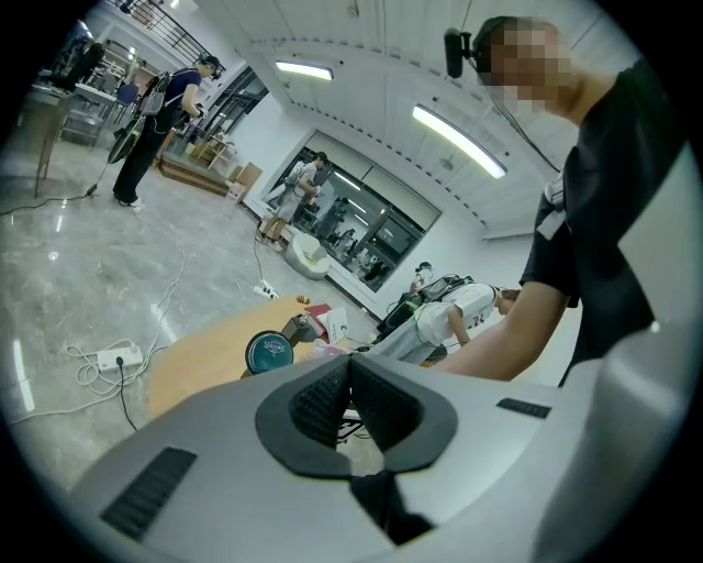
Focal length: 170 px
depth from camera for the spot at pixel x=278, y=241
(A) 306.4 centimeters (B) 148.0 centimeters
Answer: (A)
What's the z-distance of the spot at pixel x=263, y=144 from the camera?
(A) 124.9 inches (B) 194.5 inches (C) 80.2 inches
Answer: (A)
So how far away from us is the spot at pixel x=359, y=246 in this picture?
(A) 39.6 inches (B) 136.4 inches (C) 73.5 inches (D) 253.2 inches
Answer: (B)
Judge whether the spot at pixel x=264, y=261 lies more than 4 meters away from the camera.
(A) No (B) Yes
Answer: (A)
